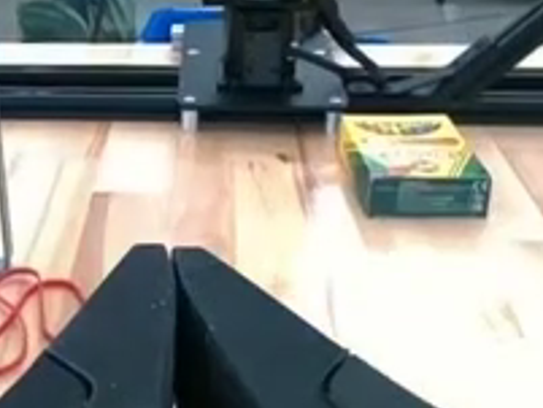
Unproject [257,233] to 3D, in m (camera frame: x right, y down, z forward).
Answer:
(-0.011, 0.017, 0.536)

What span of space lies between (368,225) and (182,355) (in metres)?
0.47

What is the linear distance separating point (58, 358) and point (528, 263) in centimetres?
47.8

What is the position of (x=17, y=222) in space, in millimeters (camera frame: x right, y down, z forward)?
(-158, 12, 528)

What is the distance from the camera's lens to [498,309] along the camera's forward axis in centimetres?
48.3

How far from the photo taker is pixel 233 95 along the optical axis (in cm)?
67.3

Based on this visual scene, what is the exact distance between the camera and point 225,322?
8.3cm

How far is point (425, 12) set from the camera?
10.970 ft

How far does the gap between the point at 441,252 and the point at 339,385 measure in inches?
18.40

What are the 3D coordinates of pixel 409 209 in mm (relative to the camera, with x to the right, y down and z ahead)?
(80, 2, 562)

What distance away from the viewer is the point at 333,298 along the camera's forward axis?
48.2cm

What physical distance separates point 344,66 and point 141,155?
185 millimetres

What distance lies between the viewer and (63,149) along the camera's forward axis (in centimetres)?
62.0

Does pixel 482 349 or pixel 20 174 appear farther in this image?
pixel 20 174

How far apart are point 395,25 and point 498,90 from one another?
257.7 cm

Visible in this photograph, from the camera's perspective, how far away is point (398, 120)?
2.047ft

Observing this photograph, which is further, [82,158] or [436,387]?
[82,158]

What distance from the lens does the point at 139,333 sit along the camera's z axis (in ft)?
0.26

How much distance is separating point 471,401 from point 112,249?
0.21 m

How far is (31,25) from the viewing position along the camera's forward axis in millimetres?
2420
